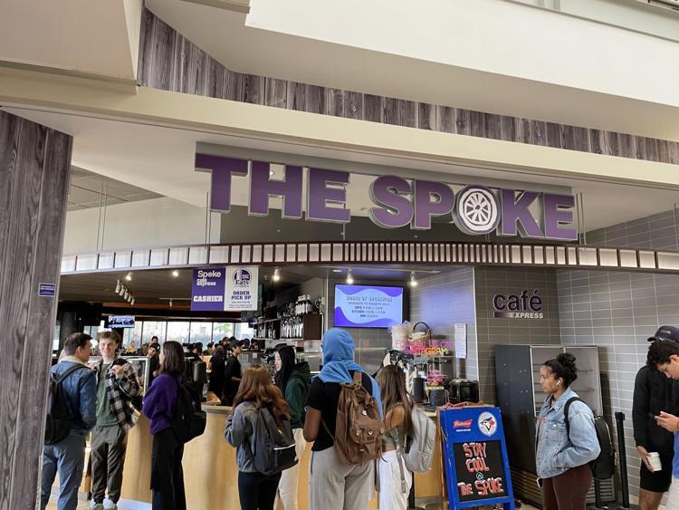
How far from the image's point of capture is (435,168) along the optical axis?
403cm

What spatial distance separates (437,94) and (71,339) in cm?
361

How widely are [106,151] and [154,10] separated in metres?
1.16

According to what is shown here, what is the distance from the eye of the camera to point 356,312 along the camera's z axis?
818 centimetres

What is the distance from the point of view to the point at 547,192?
4.38 metres

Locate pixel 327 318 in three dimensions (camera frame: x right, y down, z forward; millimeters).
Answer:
(-197, 1023, 8109)

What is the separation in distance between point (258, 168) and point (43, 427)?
6.99 feet

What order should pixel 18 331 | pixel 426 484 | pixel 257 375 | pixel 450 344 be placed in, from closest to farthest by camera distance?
1. pixel 18 331
2. pixel 257 375
3. pixel 426 484
4. pixel 450 344

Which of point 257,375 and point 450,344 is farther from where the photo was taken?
point 450,344

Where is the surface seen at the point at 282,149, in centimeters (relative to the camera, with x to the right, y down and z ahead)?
(-41, -76, 365)

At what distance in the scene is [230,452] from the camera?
473 centimetres

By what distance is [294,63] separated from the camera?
145 inches

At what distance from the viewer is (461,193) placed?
4129mm

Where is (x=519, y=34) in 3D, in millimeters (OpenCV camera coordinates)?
(1390, -1701, 3885)

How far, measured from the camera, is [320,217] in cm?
372

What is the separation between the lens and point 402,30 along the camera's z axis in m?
3.60

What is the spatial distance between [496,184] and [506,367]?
3.20 metres

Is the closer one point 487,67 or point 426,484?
point 487,67

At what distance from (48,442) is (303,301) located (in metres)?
5.41

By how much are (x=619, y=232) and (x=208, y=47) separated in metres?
5.40

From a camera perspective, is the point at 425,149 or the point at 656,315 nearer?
the point at 425,149

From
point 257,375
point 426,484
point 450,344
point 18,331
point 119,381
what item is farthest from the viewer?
point 450,344

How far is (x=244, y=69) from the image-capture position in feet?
12.1
